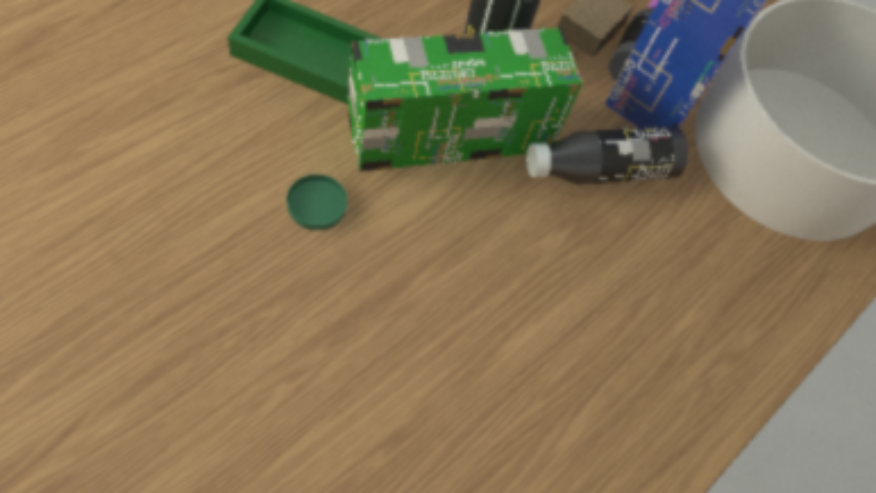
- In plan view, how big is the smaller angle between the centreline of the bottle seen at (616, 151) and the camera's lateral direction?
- Approx. 10 degrees.
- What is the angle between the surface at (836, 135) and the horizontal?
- Approx. 0 degrees.
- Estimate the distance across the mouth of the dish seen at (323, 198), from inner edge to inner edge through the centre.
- Approx. 5.2 centimetres.
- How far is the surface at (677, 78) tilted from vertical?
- Approx. 0 degrees.
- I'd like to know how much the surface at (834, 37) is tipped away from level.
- Approx. 89 degrees.
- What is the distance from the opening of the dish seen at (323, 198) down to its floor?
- Approx. 0.9 centimetres.
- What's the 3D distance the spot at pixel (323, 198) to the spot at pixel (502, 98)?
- Approx. 18.4 centimetres.
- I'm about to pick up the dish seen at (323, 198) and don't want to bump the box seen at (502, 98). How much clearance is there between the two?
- Approx. 2.7 centimetres.
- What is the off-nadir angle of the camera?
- Approx. 30 degrees.
